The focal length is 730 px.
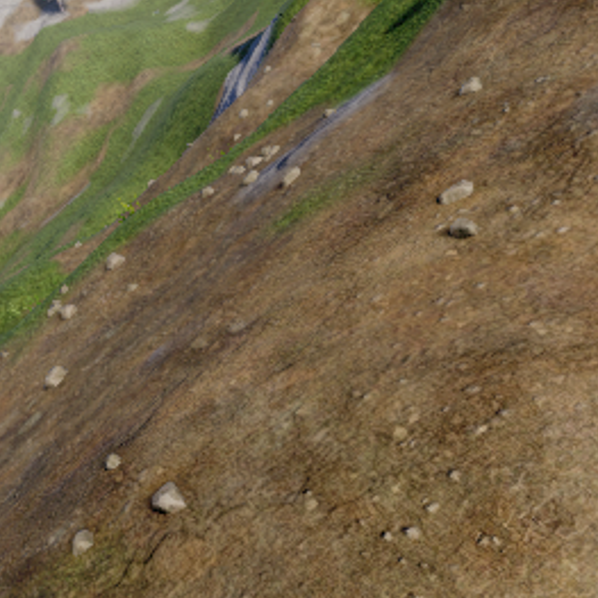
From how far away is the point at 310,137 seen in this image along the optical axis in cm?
1057

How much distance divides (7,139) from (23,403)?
6115 cm

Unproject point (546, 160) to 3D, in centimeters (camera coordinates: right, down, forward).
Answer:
(186, -105, 656)

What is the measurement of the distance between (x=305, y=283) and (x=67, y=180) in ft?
176

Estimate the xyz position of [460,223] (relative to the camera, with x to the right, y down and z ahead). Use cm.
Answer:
(114, -53, 604)

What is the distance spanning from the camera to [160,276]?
9904mm

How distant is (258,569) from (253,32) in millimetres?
50555

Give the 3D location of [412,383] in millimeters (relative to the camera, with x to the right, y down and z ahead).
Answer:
(628, 520, 4536)

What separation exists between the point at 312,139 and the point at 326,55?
1115 centimetres

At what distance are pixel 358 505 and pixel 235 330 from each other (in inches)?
112

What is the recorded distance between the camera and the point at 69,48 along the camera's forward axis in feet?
216

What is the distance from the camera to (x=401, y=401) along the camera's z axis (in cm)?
442

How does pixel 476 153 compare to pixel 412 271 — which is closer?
pixel 412 271

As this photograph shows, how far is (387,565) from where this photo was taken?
3.52 m

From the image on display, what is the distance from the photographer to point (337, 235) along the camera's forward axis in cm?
712

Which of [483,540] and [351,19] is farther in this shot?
[351,19]

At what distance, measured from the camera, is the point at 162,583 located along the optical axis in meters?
3.87

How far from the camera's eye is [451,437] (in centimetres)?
403

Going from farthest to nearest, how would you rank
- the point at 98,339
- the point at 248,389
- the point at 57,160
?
the point at 57,160 → the point at 98,339 → the point at 248,389

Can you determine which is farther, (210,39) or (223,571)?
(210,39)

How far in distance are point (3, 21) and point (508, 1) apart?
78.0 metres

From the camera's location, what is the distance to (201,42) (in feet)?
209

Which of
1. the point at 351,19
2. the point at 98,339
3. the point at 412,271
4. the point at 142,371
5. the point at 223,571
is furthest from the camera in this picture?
the point at 351,19
